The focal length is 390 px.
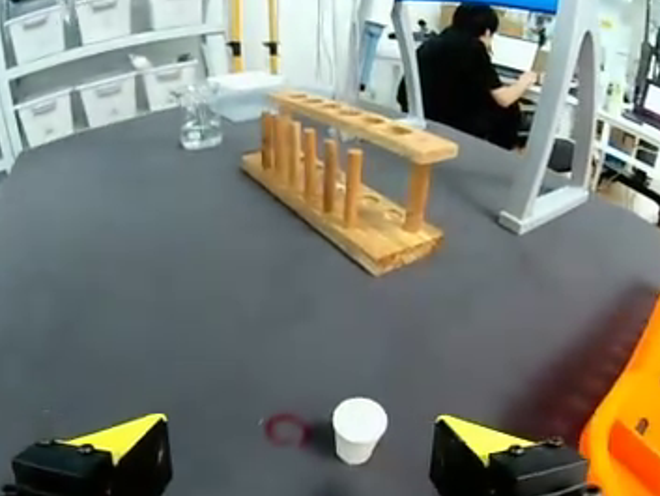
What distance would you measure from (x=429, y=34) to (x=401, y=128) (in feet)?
8.076

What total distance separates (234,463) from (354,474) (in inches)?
2.06

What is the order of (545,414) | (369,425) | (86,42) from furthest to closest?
(86,42)
(545,414)
(369,425)

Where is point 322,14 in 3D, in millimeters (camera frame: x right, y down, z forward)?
(-26, -1681, 2479)

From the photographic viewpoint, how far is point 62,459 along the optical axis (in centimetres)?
5.7

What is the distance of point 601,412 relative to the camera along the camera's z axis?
95 millimetres

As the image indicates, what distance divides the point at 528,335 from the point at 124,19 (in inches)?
78.17

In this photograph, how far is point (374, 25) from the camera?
0.418 metres

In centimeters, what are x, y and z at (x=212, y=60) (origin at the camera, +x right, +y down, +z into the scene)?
(-68.0, -113.3, 210.4)

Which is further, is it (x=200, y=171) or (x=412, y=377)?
(x=200, y=171)

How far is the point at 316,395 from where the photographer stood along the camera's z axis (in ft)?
0.603

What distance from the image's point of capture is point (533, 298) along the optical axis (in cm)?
24.9

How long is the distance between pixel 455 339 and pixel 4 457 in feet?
0.855

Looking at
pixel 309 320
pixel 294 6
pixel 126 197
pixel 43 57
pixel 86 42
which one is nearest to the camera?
pixel 309 320

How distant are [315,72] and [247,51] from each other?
1.843 feet

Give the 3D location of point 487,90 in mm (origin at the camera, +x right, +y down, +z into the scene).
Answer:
(678, -682, 1513)

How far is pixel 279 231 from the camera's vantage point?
32.0cm

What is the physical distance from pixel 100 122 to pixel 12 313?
1.741 m

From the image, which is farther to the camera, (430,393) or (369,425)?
(430,393)

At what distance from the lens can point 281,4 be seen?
7.520ft

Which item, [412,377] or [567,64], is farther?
[567,64]

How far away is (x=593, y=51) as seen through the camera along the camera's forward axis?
280 mm

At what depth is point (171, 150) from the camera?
0.514m
